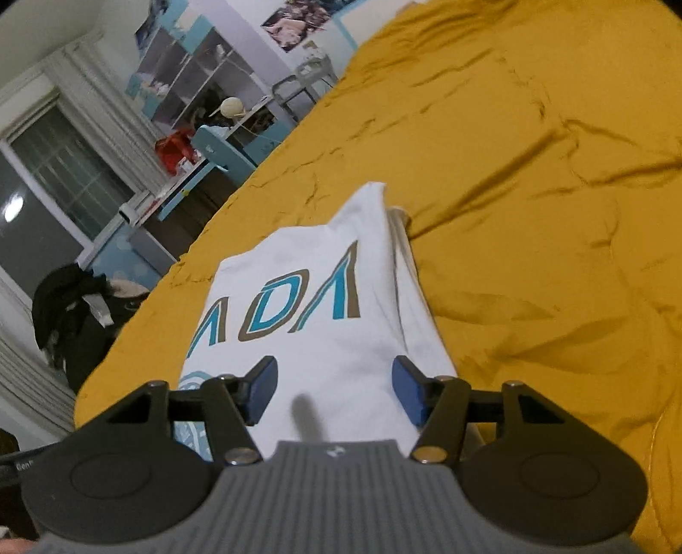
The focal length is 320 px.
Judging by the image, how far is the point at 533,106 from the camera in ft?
0.90

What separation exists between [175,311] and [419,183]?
15.79 inches

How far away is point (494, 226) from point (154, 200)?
97.40 inches

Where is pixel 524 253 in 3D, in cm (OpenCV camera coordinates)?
(10.7, -1.5, 16.8)

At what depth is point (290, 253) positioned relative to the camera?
31.3 cm

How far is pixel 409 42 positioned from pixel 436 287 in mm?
1352

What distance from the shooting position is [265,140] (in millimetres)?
1951

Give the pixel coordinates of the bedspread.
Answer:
(534, 213)

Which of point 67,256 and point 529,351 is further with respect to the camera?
point 67,256

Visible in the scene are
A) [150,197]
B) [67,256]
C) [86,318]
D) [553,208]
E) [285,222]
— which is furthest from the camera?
[150,197]

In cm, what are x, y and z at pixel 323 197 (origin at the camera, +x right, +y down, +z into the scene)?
(-2.4, -10.8, 43.0)

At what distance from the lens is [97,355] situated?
148.4 centimetres

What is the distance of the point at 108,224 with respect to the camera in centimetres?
220.9

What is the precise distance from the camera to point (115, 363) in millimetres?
466

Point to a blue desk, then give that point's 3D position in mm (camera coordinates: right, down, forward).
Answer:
(221, 149), at (-482, -522, 1179)

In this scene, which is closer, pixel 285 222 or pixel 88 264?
pixel 285 222

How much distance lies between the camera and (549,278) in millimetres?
145

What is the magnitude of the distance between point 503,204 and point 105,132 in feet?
10.21

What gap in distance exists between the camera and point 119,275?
83.93 inches
